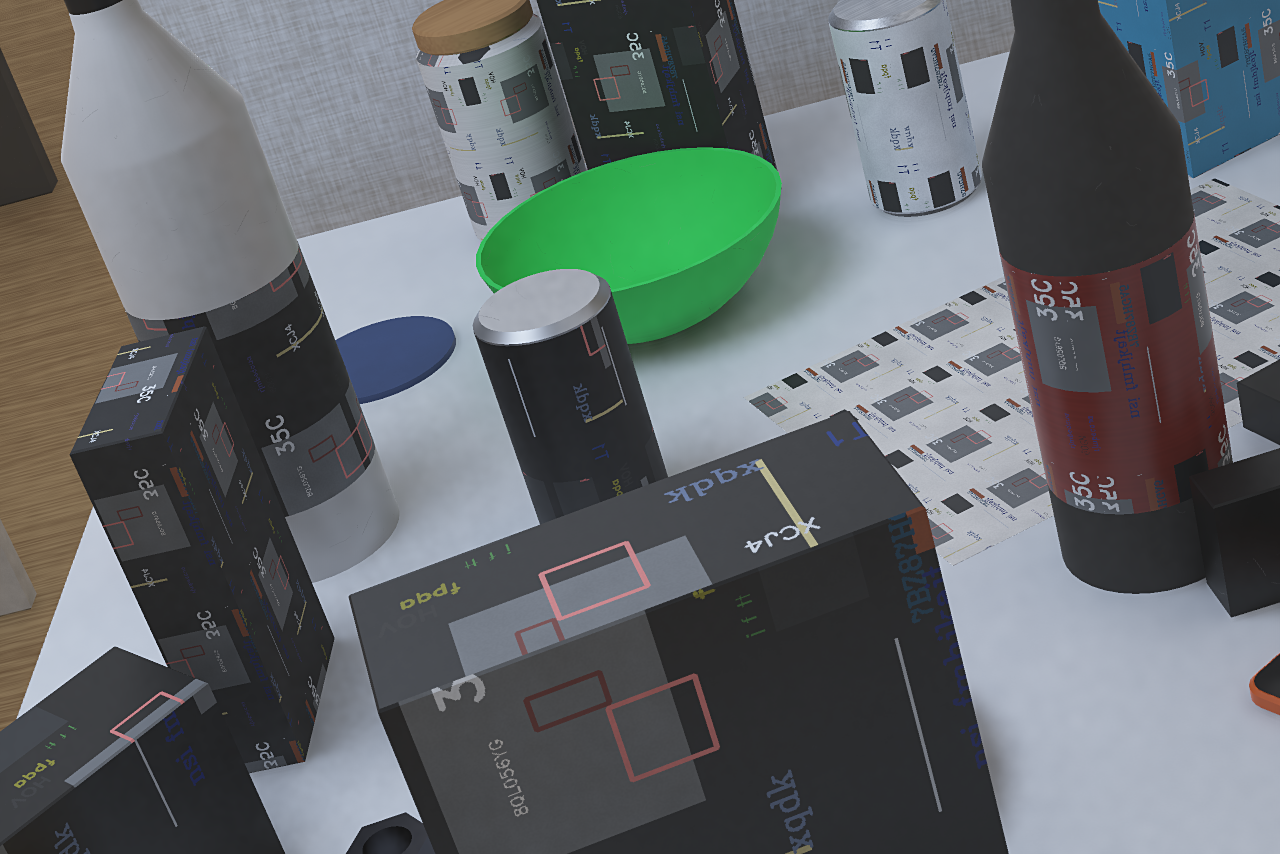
Does the bowl @ (646, 233) sit beyond the 65 cm mark from the camera? yep
If I'm looking through this camera, how far away is the can @ (568, 390)? I need it in cm. Roughly is fine. The estimated depth of the can @ (568, 390) from the camera is 99 cm.
I'd like the distance from the camera to pixel (576, 291). I need it in cm. Roughly is fine. The range from the camera to pixel (576, 291) is 100 cm.
Is the separation between the jar @ (496, 103) and the camera under 200 cm? yep
I want to know how far pixel (607, 292) is from the camera. I need it in cm. Roughly is fine. From the look of it, pixel (607, 292) is 100 cm from the camera.
Tell me how far into the scene pixel (189, 634) sits, measured from the camera. I need it in cm. Roughly is fine. The camera is separated from pixel (189, 634) by 92 cm.
